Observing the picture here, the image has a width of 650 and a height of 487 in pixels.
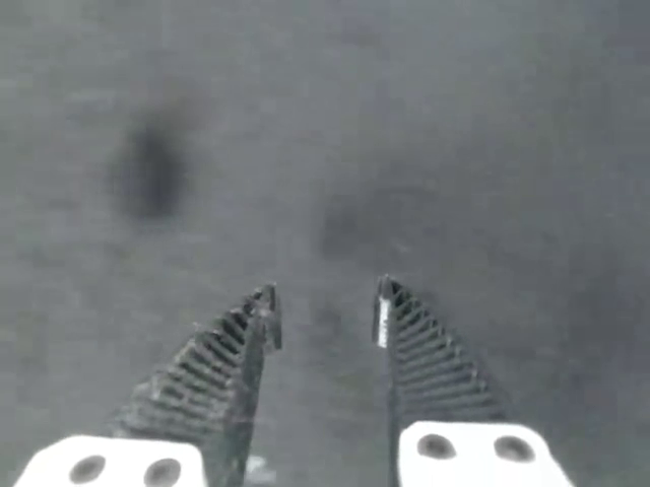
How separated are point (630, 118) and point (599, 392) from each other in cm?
8.9

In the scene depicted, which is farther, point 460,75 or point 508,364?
point 508,364

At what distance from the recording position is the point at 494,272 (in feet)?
0.47

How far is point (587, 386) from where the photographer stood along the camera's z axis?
0.15 m

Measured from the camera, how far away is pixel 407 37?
12.6cm

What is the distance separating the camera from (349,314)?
0.480ft

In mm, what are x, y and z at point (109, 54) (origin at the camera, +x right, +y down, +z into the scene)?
(-57, -50, 126)

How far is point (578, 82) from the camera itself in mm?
130

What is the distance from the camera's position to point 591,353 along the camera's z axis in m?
0.15

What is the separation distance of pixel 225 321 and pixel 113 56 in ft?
0.26

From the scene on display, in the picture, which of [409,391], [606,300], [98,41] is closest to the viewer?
[409,391]

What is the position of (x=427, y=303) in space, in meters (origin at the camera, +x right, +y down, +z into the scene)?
(0.034, 0.021, 0.146)

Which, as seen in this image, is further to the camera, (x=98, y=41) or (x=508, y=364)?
(x=508, y=364)

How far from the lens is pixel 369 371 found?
15.2cm

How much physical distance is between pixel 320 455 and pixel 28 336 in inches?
4.05

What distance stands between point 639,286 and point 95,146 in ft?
0.56

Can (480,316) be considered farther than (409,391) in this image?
Yes

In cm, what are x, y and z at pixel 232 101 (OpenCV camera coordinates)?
(-2.4, -3.8, 13.0)

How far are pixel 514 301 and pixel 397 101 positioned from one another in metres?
0.07

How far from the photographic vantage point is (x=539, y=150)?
0.13m

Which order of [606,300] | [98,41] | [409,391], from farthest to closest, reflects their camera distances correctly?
[606,300], [98,41], [409,391]

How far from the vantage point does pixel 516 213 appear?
139mm
